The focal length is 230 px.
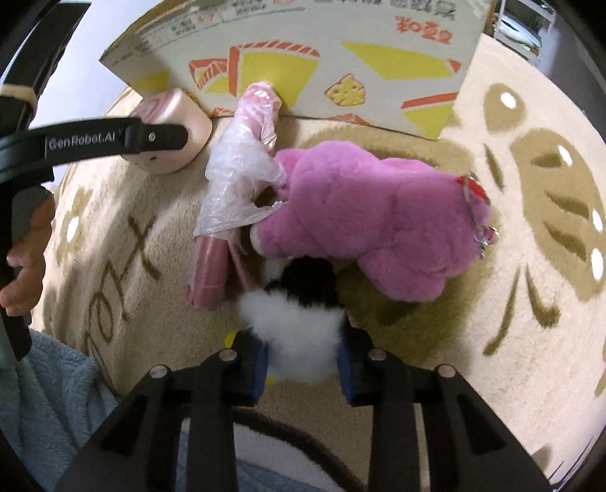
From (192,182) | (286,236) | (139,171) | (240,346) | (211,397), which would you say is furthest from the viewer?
(139,171)

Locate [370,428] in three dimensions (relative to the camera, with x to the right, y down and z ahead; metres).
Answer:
(0.040, 0.104, 0.103)

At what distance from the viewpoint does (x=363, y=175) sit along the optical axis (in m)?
0.089

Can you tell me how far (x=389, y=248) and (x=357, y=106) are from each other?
0.093 m

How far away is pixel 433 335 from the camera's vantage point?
107 mm

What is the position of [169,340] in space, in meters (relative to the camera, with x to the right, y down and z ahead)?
(-0.094, 0.064, 0.139)

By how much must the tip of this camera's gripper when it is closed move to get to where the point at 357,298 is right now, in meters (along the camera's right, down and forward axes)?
(0.029, -0.011, -0.008)

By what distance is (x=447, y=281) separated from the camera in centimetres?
11.0

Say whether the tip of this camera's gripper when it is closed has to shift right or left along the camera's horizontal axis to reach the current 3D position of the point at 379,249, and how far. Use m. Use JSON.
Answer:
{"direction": "right", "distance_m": 0.031}

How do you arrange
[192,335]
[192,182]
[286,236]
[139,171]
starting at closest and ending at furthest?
[286,236], [192,335], [192,182], [139,171]

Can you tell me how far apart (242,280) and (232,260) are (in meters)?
0.011

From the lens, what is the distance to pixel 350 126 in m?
0.141

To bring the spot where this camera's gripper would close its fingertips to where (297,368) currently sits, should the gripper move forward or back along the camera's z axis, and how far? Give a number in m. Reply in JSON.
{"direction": "back", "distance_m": 0.033}

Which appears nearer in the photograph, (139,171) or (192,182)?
(192,182)

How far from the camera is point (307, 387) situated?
0.117 meters

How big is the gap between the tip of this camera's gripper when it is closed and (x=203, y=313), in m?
0.065

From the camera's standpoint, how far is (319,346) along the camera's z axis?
96mm

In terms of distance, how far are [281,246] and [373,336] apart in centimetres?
6.8

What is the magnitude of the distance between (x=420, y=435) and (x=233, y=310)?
0.464 ft

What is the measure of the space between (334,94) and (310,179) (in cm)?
6.9

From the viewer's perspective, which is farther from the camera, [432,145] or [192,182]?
[192,182]

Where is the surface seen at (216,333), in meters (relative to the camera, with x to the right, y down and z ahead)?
(-0.053, 0.051, 0.133)

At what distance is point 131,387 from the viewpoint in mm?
138

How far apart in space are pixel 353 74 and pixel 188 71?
4.27 inches

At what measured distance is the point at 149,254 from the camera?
156mm

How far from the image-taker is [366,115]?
0.128m

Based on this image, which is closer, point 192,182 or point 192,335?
point 192,335
